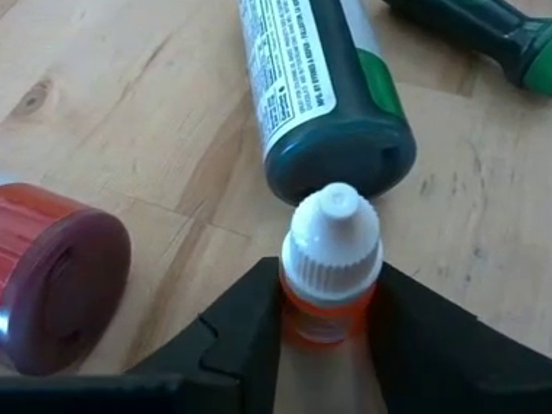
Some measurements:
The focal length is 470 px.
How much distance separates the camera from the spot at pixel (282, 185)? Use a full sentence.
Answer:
The camera is separated from the spot at pixel (282, 185) by 10.4 centimetres.
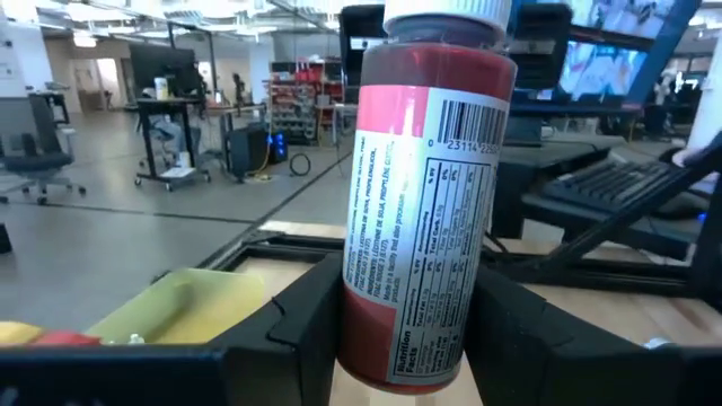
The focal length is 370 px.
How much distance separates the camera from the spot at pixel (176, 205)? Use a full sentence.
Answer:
The camera is separated from the spot at pixel (176, 205) by 350.5 centimetres.
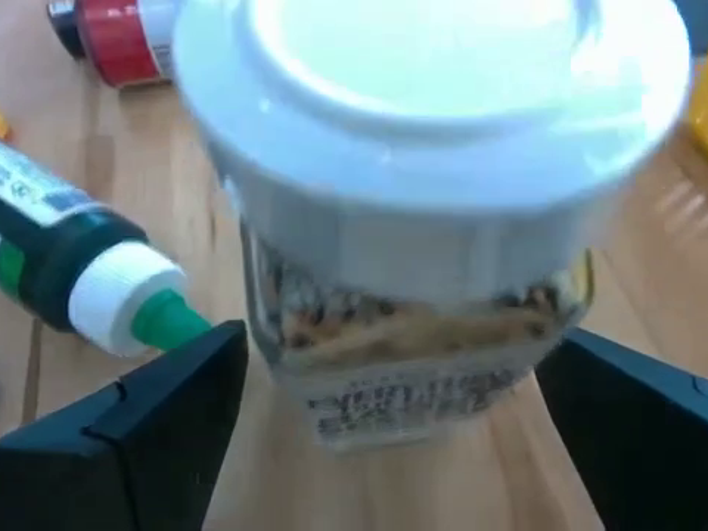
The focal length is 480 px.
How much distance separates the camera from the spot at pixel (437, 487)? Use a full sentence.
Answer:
The camera is separated from the spot at pixel (437, 487) by 11.9 centimetres.
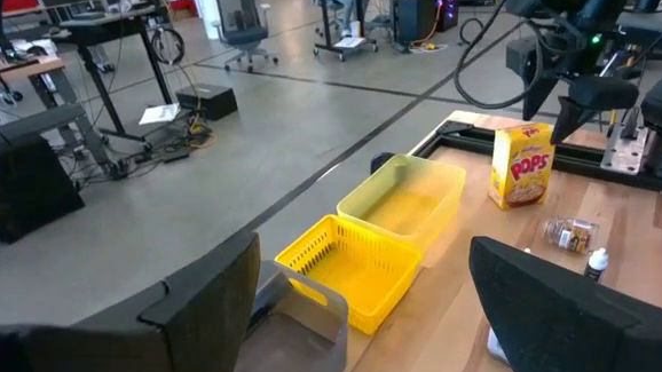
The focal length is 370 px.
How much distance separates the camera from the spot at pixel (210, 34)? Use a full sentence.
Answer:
The camera is separated from the spot at pixel (210, 34) by 580.9 centimetres.
